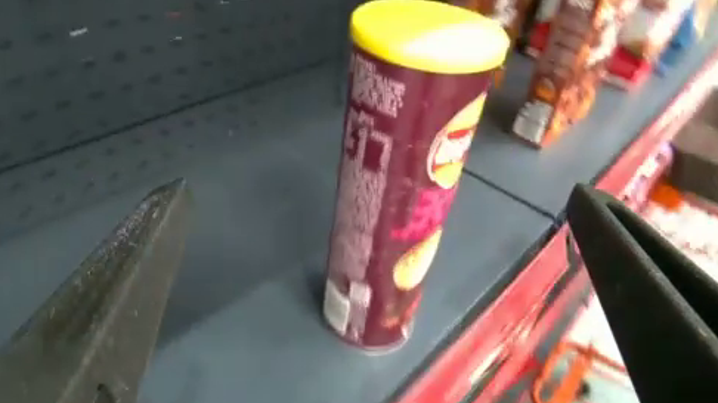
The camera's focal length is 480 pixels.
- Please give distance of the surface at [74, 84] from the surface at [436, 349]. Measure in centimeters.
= 32.6
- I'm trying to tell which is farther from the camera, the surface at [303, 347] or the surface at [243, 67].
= surface at [243, 67]
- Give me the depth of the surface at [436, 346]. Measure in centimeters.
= 34.0
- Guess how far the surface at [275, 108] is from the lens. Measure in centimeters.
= 50.7
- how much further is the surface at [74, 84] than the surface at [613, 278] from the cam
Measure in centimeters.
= 24.4
